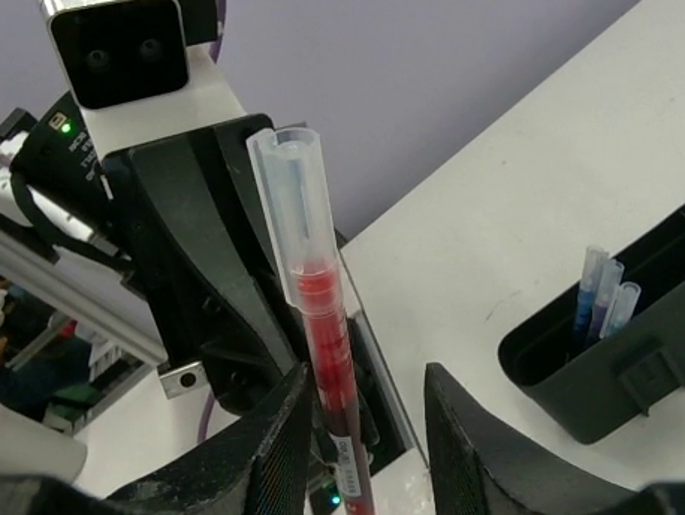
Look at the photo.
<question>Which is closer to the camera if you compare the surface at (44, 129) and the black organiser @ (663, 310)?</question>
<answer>surface at (44, 129)</answer>
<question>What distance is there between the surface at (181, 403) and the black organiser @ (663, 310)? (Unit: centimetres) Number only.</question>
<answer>63.0</answer>
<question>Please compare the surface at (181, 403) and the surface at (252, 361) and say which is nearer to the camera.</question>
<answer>surface at (252, 361)</answer>
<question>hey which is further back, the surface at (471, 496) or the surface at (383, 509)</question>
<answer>surface at (383, 509)</answer>
